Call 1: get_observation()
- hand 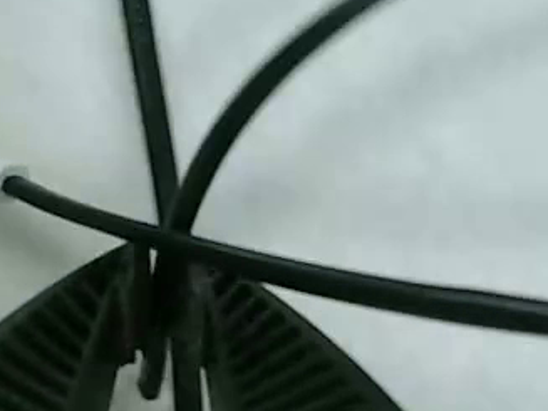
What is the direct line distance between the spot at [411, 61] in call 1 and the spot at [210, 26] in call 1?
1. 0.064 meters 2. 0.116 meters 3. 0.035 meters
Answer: 3.
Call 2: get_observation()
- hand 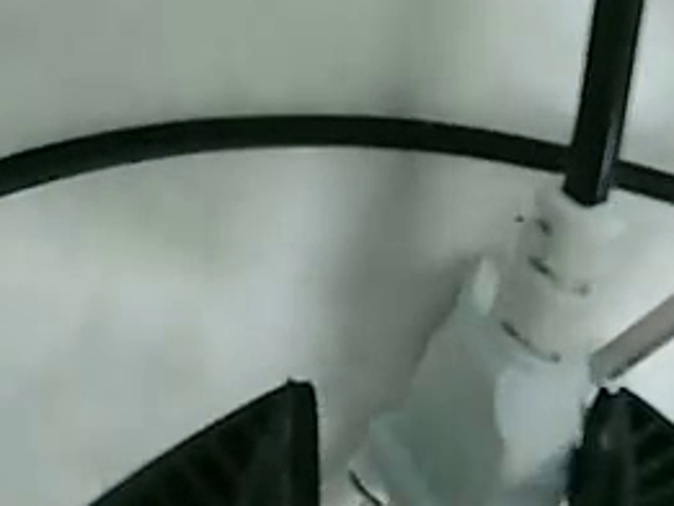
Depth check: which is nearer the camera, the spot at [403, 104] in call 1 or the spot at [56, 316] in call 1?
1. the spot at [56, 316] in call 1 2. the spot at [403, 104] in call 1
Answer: 1.
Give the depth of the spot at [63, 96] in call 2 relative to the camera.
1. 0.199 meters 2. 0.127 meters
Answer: 2.
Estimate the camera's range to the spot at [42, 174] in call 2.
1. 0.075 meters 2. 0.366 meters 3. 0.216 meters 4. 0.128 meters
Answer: 4.
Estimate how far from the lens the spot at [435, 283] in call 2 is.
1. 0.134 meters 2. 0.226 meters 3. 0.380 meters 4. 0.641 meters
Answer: 1.
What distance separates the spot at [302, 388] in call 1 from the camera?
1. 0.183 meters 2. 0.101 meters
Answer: 2.
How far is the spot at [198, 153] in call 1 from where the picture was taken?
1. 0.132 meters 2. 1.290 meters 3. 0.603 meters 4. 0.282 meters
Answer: 1.
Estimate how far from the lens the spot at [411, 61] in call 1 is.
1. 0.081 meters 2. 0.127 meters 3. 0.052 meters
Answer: 2.
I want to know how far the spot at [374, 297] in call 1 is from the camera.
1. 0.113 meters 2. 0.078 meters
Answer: 1.
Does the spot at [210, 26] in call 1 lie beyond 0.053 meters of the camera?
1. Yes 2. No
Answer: 1.
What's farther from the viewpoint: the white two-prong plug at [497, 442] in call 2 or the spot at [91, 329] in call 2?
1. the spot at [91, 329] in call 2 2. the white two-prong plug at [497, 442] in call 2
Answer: 1.
